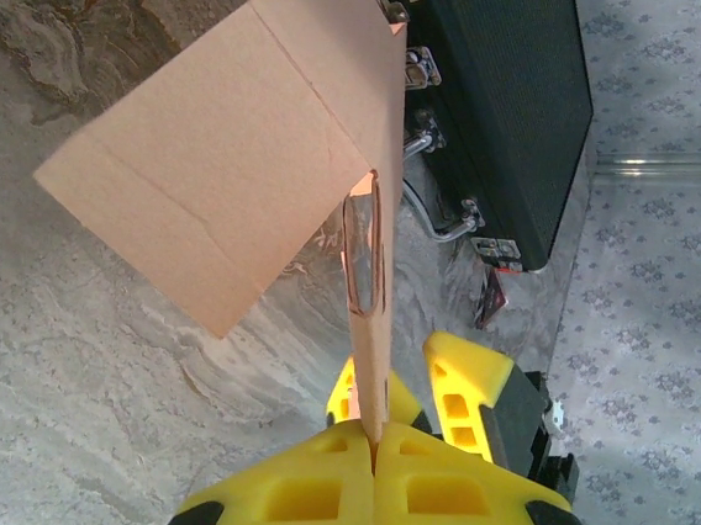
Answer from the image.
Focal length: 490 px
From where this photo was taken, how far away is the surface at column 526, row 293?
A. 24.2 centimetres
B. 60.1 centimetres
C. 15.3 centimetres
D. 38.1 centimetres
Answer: B. 60.1 centimetres
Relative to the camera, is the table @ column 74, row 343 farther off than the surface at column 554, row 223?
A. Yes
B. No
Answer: B. No
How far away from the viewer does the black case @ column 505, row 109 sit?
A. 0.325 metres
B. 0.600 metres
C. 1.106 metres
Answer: A. 0.325 metres
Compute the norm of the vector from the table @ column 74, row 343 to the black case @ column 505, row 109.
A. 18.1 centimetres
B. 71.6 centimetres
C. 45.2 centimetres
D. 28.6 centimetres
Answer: D. 28.6 centimetres
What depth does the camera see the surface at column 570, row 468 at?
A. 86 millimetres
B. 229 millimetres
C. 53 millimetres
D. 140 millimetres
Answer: B. 229 millimetres
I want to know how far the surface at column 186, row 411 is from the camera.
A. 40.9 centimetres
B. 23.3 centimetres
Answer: B. 23.3 centimetres
